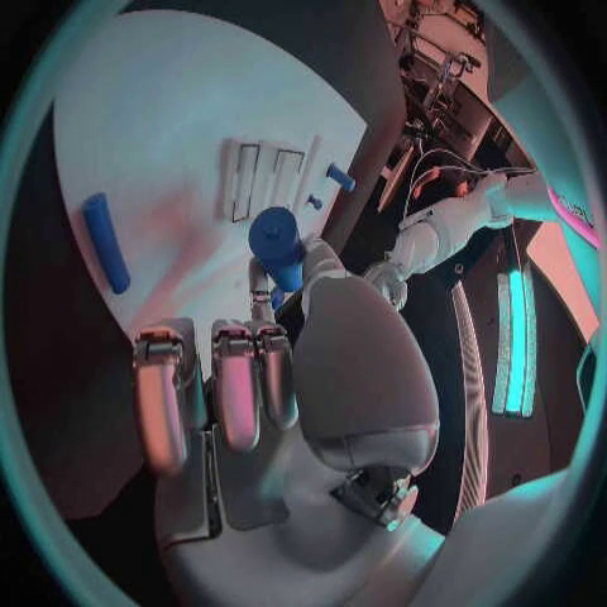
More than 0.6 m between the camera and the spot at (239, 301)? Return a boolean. False
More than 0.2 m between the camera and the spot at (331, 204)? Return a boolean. True
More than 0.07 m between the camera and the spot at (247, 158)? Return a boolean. True
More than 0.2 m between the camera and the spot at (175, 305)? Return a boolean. False
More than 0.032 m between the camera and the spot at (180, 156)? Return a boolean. True
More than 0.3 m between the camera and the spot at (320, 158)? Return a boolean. False
